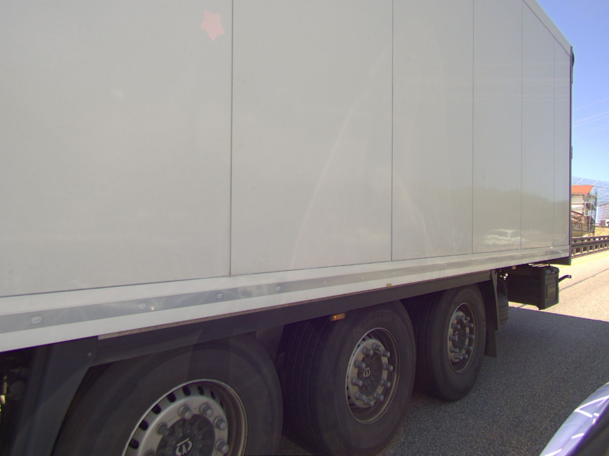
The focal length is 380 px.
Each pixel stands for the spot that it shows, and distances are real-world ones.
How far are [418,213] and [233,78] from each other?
1769 millimetres

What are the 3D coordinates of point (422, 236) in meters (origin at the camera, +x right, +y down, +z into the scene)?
(0.83, 0.05, 2.70)

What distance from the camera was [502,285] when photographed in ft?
20.0

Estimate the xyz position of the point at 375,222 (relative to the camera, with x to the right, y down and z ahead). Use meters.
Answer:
(0.44, -0.03, 2.35)

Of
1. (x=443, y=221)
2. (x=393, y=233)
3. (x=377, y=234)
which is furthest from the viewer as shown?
(x=443, y=221)

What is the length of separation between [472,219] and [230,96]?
8.48 feet

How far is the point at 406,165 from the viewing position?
2560mm

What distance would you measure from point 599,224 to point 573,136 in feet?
270

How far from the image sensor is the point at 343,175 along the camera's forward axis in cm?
185

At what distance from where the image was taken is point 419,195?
2691 millimetres

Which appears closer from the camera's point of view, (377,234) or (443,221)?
(377,234)

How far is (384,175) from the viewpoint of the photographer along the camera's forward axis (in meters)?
2.25

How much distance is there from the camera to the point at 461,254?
10.2ft

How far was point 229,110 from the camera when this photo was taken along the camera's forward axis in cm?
130

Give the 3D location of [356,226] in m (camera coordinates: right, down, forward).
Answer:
(0.26, -0.01, 1.89)

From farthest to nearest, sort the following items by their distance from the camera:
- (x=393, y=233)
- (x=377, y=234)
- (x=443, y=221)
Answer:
1. (x=443, y=221)
2. (x=393, y=233)
3. (x=377, y=234)

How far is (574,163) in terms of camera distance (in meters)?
5.51

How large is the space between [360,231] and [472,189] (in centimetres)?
163

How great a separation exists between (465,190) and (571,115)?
3534mm

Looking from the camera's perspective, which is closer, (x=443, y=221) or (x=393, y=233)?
(x=393, y=233)

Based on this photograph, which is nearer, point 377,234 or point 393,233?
point 377,234

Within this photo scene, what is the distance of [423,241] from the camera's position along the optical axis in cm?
273

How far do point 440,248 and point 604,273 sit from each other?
1341 cm
